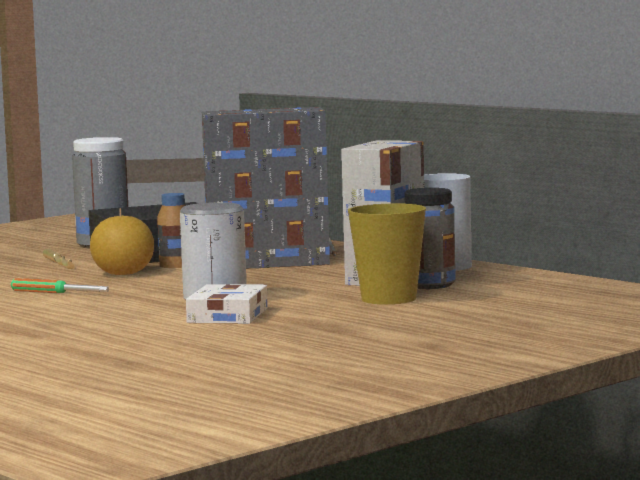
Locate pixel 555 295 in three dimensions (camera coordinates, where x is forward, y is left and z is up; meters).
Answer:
(2.033, -0.270, -0.064)

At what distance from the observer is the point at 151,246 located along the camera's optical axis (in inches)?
88.23

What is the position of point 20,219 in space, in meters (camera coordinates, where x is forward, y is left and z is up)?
(4.573, 0.771, 0.053)

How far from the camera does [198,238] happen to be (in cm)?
202.2

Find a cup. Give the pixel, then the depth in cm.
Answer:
(387, 250), 199.1 cm

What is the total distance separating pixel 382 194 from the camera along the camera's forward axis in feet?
6.876

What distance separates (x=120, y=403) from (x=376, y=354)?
290 mm

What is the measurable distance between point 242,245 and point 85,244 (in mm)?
488

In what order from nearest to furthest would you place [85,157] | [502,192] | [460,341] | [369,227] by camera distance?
[460,341] → [369,227] → [85,157] → [502,192]

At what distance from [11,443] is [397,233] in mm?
647

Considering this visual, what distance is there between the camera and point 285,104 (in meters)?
2.967

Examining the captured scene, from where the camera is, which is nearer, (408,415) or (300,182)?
(408,415)

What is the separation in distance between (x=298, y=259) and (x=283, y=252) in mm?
21

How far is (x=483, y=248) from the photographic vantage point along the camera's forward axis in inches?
105.20

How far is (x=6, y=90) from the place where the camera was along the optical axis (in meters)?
4.525

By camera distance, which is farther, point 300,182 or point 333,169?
point 333,169

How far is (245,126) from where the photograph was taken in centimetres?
224.4

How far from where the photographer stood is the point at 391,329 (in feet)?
6.145
